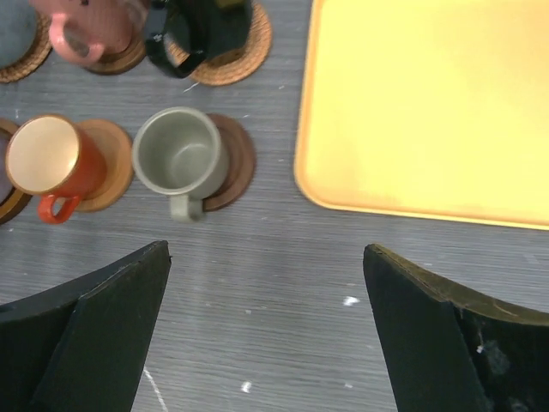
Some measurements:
Q1. If the picture loses rows of pixels from its top, does the orange cup at pixel <54, 162> outlast the black cup at pixel <208, 29>?
A1. yes

Q2. In standard image coordinates, is the x value of the orange cup at pixel <54, 162> greater than half the image width?
A2. no

Q3. If the image were displayed upside down on a monitor, which of the black cup at pixel <208, 29> or the orange cup at pixel <54, 162> would a viewer see further up the screen?
A3. the orange cup

Q4. If I crop a thin strip at a time from the right side, which of the orange cup at pixel <54, 162> or the black cup at pixel <208, 29> stays in the picture longer?
A4. the orange cup

